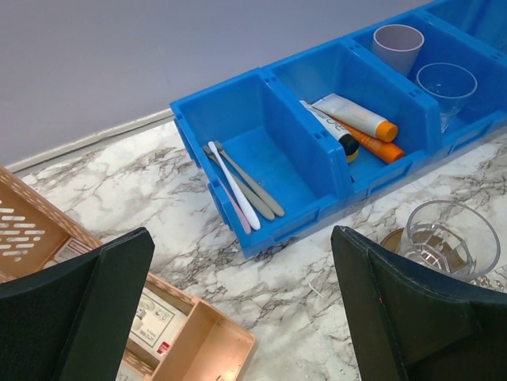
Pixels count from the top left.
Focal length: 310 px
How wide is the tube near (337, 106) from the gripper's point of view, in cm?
About 3.4 cm
